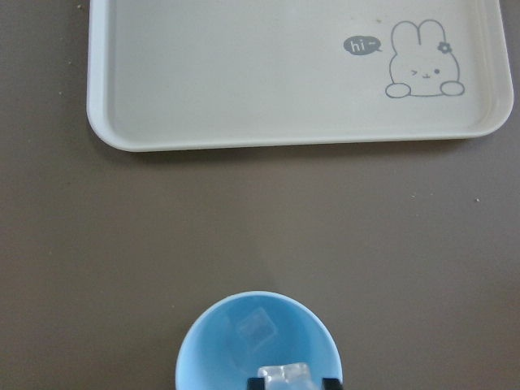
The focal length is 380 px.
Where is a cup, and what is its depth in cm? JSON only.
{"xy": [201, 351], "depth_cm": 21.2}
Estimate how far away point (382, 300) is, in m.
0.260
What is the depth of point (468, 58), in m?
0.286
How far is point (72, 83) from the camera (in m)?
0.281
